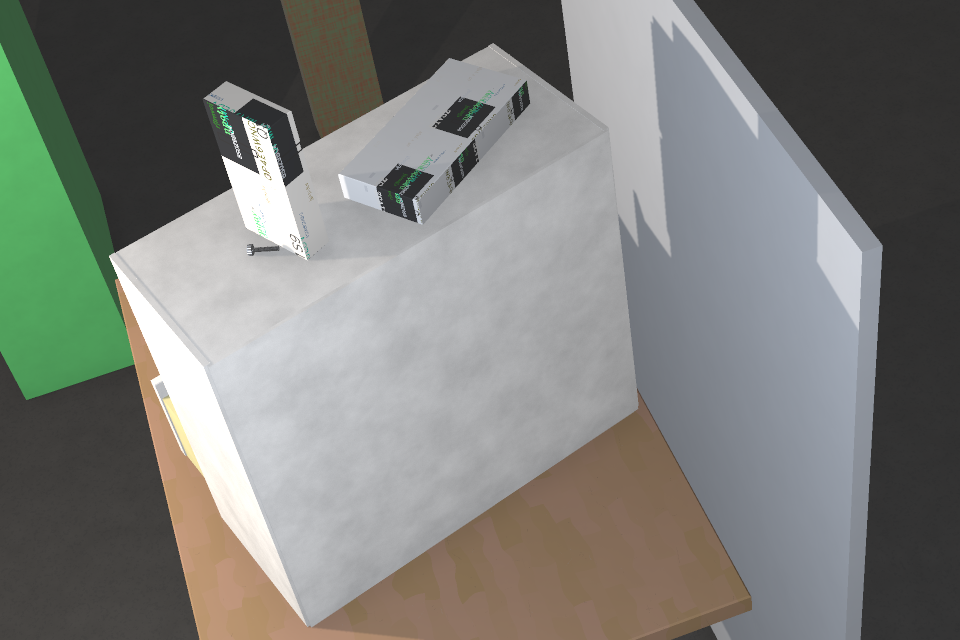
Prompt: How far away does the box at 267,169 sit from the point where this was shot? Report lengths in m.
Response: approx. 1.52 metres

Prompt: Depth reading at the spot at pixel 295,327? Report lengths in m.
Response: approx. 1.55 metres

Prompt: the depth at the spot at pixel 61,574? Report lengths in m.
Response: approx. 2.91 metres

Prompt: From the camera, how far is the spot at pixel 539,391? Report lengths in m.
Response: approx. 1.84 metres

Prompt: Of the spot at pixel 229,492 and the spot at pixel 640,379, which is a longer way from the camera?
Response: the spot at pixel 640,379

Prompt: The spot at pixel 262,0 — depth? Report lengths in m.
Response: approx. 4.09 metres

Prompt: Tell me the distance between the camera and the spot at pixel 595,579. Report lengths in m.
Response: approx. 1.82 metres

